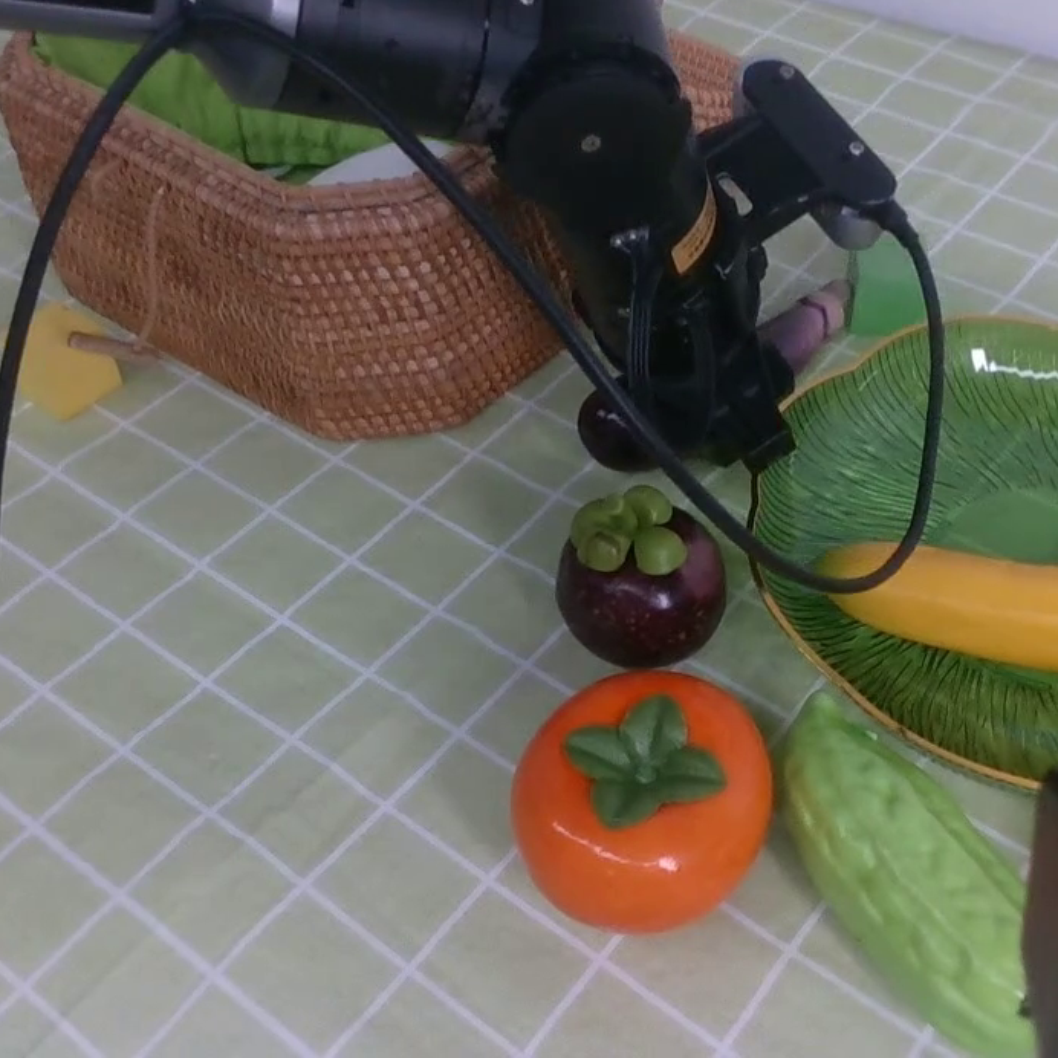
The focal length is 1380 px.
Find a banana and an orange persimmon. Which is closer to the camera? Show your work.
Banana: at (1038, 616), depth: about 49.4 cm
Orange persimmon: at (644, 765), depth: about 43.1 cm
Depths: 43.1 < 49.4
Closer: orange persimmon
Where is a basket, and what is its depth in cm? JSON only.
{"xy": [324, 295], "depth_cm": 55.3}
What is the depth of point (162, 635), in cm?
55.1
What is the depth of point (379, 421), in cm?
60.7
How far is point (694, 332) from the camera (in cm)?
48.7
